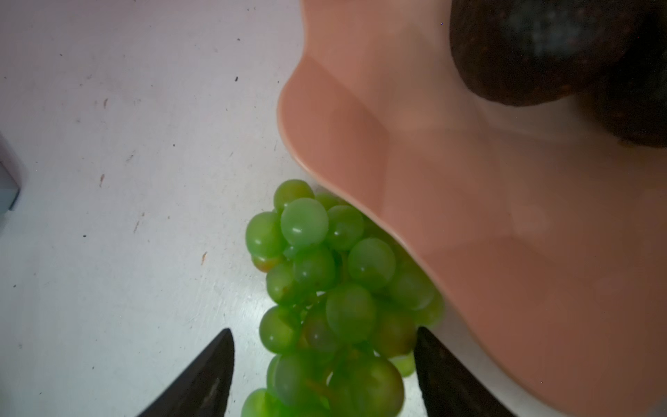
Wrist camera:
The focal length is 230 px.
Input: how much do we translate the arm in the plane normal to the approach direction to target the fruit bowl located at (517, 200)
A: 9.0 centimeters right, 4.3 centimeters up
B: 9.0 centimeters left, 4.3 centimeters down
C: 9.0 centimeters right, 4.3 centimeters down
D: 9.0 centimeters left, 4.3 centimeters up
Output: A
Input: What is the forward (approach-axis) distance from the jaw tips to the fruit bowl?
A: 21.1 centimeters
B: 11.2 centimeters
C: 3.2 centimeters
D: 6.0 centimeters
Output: C
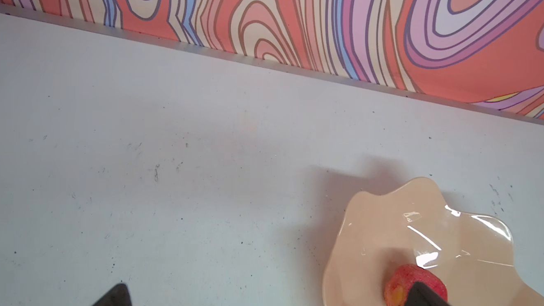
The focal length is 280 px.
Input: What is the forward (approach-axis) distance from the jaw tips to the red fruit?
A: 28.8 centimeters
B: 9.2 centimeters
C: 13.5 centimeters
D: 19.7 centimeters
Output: C
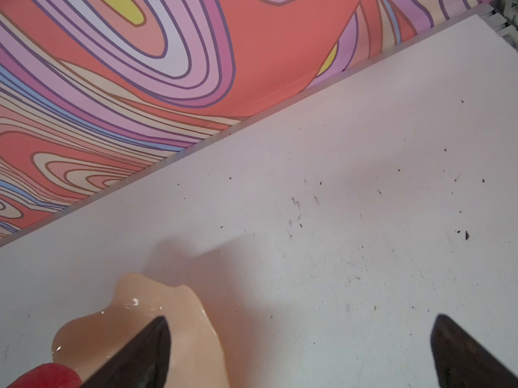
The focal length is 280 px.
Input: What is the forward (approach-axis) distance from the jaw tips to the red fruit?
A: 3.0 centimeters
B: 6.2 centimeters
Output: B
